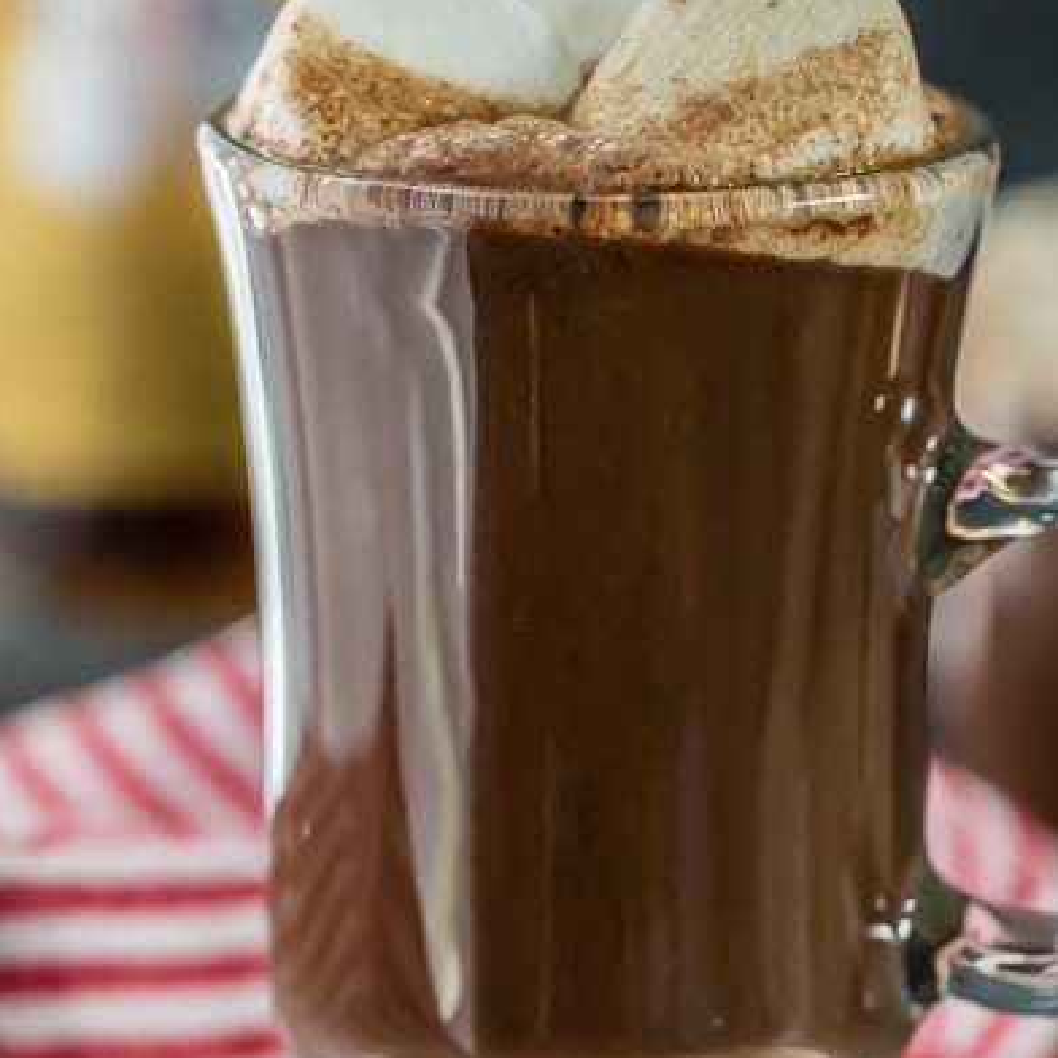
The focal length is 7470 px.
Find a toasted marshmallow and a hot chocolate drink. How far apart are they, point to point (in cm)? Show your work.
Toasted marshmallow: pixel (762, 71), depth ~ 70.9 cm
Hot chocolate drink: pixel (638, 705), depth ~ 72.0 cm
Offset across the image ~ 6.2 cm
Depth offset = 72.0 - 70.9 = 1.1 cm
Distance = sqrt(offset across the image**2 + depth offset**2) = sqrt(6.2**2 + 1.1**2) = 6.3 cm
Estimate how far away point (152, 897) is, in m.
0.82
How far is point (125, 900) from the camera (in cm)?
81.5
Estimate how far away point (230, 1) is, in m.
1.12
